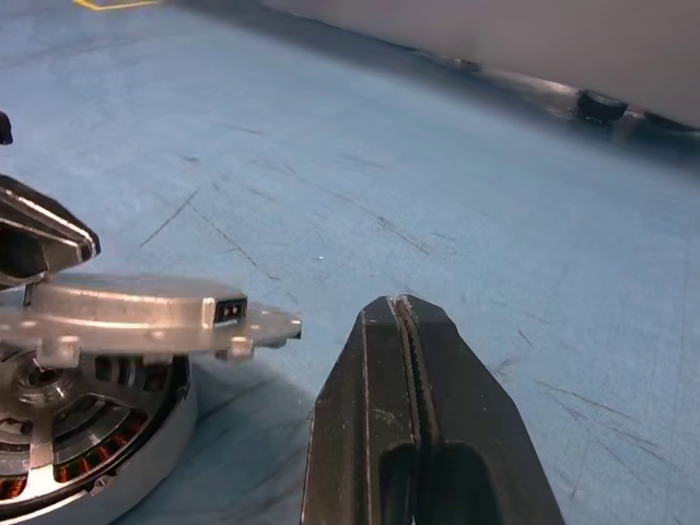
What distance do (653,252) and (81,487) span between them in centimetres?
34.1

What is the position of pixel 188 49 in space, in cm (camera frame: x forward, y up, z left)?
(49.6, 25.2, 18.8)

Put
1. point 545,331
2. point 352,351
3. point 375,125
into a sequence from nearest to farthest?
point 352,351
point 545,331
point 375,125

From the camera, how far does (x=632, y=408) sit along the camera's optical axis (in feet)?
0.651

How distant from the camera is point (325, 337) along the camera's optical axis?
211 millimetres

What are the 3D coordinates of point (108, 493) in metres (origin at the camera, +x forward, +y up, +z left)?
(0.130, -0.071, 0.074)

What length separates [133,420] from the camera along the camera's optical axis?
13.8 cm

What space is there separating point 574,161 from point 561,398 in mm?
260

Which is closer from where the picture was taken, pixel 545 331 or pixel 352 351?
pixel 352 351

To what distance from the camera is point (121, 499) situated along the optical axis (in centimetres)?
13.6

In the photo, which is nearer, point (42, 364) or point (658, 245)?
point (42, 364)

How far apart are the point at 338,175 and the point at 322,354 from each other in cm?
16.2

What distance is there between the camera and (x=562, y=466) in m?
0.174

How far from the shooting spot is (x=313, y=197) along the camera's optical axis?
0.980 ft

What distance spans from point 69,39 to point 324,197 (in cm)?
41.4

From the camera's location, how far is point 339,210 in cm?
29.1

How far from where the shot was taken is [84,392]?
138 mm

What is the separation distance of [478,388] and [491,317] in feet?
0.574

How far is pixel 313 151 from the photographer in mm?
345

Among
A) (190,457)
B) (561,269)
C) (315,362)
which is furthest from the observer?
(561,269)

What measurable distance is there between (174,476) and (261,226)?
15.2 cm

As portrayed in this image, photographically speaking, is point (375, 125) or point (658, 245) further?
point (375, 125)

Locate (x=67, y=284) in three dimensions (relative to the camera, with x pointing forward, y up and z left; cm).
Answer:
(11.3, -0.5, 7.5)
